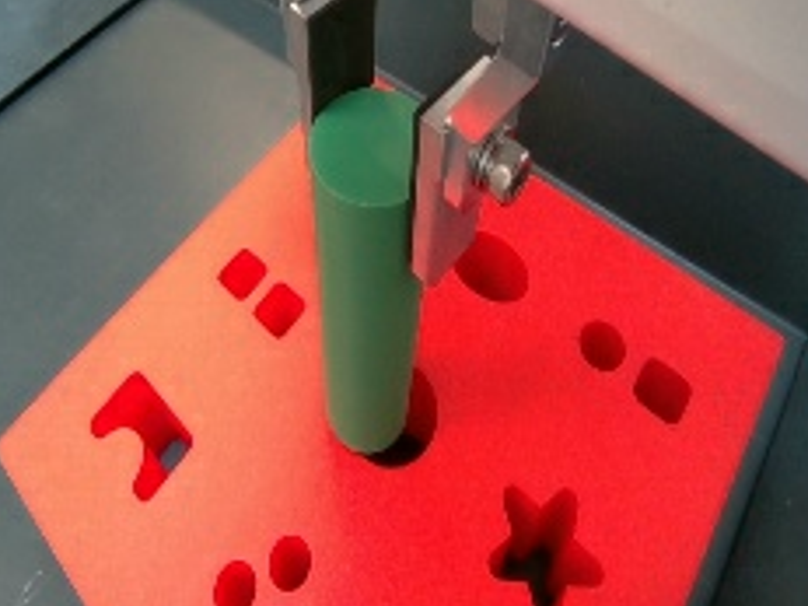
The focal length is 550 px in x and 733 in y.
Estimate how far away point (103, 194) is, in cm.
35.7
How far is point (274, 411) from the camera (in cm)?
22.0
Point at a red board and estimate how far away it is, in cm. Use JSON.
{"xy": [582, 418], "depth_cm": 20.8}
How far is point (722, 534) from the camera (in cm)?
23.1
